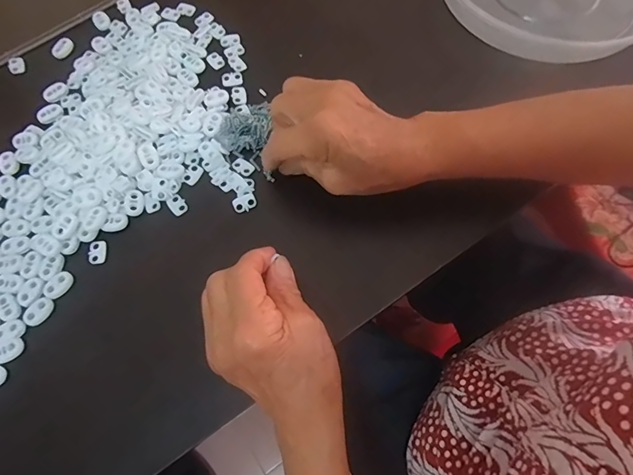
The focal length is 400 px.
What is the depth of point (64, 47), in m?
0.390
